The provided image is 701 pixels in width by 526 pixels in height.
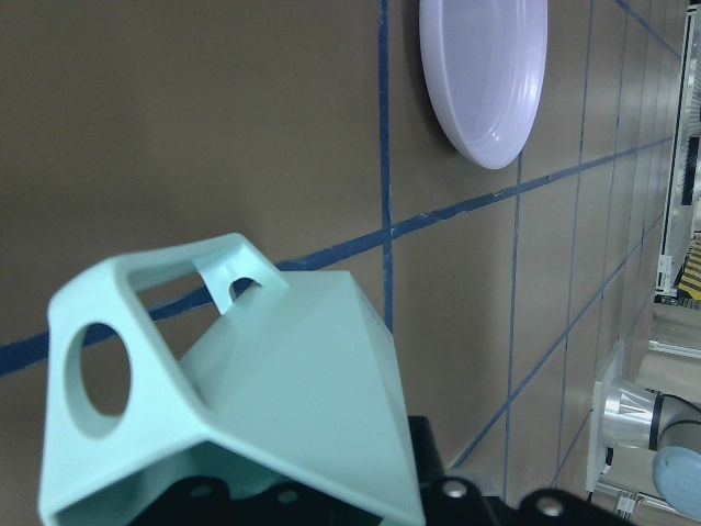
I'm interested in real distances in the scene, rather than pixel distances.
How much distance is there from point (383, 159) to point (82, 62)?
182mm

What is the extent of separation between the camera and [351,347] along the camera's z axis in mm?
143

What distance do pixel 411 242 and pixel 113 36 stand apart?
227mm

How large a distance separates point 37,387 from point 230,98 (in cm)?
13.0

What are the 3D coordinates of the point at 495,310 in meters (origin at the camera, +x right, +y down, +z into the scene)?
(0.143, 0.047, 0.503)

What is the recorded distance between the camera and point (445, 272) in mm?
402

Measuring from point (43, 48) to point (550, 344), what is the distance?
666 millimetres

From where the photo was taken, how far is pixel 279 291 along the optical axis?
0.17m

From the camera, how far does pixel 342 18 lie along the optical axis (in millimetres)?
266

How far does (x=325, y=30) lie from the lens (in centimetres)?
25.6

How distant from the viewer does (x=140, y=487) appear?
0.365 feet

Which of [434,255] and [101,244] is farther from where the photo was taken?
[434,255]

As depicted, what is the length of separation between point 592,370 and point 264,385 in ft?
3.25

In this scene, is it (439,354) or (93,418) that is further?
(439,354)

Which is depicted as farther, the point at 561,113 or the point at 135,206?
the point at 561,113

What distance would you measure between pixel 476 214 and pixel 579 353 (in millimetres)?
533

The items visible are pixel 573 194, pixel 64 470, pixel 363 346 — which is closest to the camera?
pixel 64 470

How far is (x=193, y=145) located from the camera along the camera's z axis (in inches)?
7.98

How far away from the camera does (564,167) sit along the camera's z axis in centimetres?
63.6

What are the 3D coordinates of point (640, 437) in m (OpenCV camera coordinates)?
(0.582, 0.351, 1.016)

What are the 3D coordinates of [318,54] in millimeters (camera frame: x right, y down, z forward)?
(-16, -104, 254)

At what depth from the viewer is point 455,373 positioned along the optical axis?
443 millimetres

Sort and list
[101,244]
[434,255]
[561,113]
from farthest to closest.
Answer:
[561,113] → [434,255] → [101,244]
